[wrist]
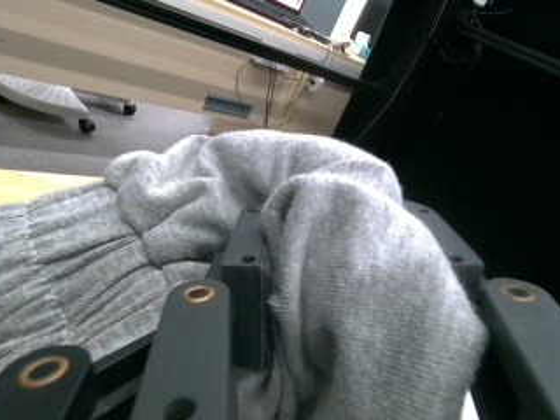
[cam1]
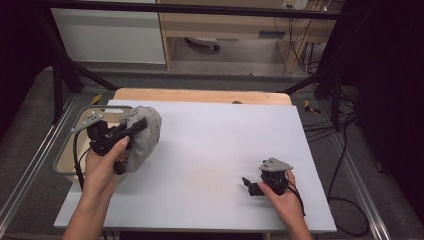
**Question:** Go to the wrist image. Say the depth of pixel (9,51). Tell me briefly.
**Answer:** Estimated at 1.16 m.

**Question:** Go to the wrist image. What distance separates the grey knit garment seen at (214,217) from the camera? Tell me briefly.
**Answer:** 0.11 m or so.

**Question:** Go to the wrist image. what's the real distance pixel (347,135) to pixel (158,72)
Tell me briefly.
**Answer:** Estimated: 0.77 m.

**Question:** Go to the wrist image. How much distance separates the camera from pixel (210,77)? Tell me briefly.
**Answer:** 1.48 m.

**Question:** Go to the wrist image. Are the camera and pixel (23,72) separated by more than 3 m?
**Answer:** no

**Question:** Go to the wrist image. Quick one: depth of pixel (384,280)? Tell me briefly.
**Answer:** 0.07 m from the camera.

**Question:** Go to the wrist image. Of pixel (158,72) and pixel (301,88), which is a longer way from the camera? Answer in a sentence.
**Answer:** Pixel (301,88) is more distant.

